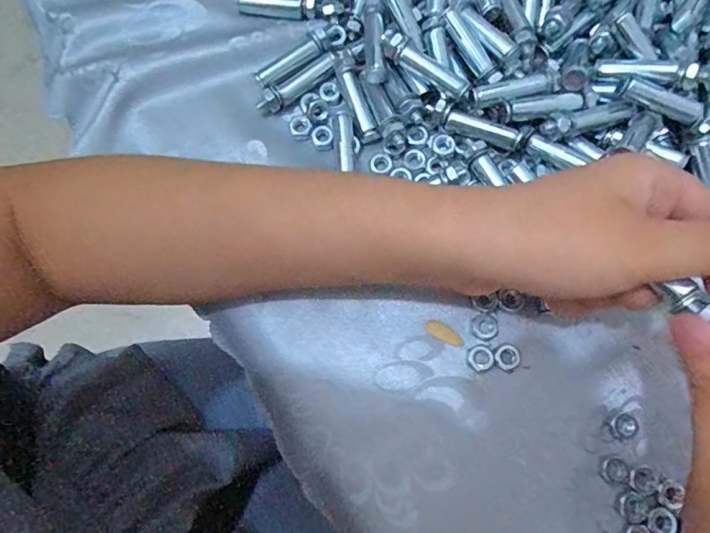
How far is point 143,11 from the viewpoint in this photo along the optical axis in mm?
301

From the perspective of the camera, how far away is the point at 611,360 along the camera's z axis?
0.823 feet

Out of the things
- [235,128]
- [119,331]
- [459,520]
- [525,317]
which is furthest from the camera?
[119,331]

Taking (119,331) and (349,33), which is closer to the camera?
(349,33)

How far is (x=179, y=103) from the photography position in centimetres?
28.8

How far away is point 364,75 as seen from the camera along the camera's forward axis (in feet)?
0.916

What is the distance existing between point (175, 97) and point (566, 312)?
25.6 cm

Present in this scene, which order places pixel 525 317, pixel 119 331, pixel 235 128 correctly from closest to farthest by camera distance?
pixel 525 317 → pixel 235 128 → pixel 119 331

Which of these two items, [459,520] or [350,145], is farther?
[350,145]

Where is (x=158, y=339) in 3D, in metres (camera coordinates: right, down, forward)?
(-0.216, 0.080, 0.526)

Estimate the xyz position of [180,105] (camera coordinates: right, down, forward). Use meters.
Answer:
(-0.105, -0.097, 0.288)

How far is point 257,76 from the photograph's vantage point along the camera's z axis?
11.17 inches

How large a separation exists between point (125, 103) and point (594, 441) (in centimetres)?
32.2

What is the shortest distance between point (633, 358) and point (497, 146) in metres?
0.133

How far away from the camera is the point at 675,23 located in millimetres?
274

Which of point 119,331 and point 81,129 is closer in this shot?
point 81,129

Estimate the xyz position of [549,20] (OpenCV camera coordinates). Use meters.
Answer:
(0.112, -0.141, 0.275)

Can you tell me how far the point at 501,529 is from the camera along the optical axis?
9.10 inches

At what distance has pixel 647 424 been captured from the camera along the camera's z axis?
0.795ft

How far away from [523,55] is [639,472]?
229mm

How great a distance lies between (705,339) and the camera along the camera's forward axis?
0.541ft

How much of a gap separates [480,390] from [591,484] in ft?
0.223

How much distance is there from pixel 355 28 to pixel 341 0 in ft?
0.065
